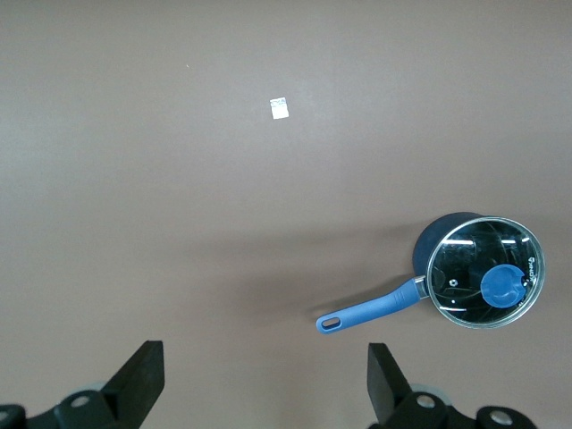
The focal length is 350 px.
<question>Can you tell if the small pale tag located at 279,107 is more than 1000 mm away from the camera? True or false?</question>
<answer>false</answer>
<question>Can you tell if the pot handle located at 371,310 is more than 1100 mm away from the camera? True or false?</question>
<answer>false</answer>
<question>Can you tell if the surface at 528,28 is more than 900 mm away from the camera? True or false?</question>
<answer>false</answer>
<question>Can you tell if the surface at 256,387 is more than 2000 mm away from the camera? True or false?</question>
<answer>false</answer>
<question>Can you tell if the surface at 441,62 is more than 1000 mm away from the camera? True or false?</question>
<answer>false</answer>
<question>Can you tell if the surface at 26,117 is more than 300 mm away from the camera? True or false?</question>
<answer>true</answer>
